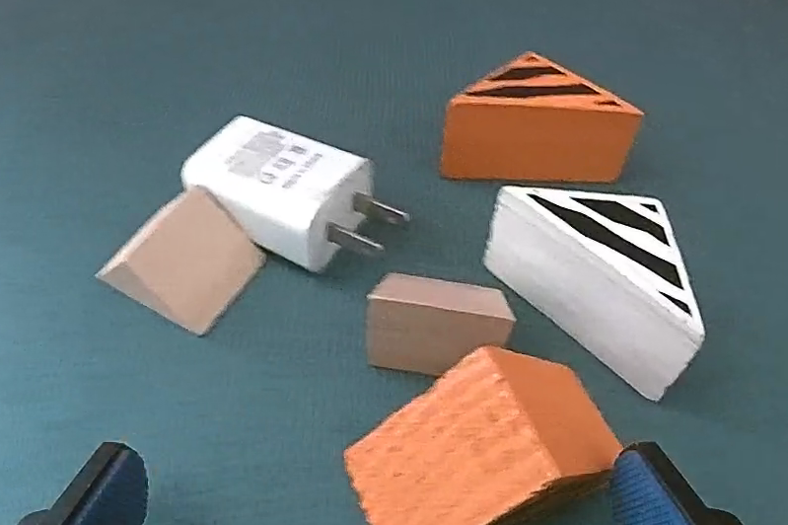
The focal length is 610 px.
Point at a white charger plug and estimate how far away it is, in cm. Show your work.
Pixel: (282, 188)
Edges: (267, 250), (320, 142)
Size in pixels = √((320 − 267)² + (250 − 142)²) = 120 px
Actual size ≈ 3.2 cm
Distance from the camera = focal length × actual size ÷ size in pixels = 610 × 3.2 ÷ 120 = 16.3 cm
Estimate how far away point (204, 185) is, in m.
0.156
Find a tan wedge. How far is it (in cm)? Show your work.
Pixel: (183, 273)
Edges: (147, 308), (232, 218)
Size in pixels = √((232 − 147)² + (308 − 218)²) = 124 px
Actual size ≈ 3.2 cm
Distance from the camera = focal length × actual size ÷ size in pixels = 610 × 3.2 ÷ 124 = 15.7 cm
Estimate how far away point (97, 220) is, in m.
0.174
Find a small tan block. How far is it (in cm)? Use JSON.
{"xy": [435, 321], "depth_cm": 12.9}
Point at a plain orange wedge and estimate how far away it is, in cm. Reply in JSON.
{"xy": [469, 454], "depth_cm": 11.0}
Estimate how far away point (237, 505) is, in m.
0.122
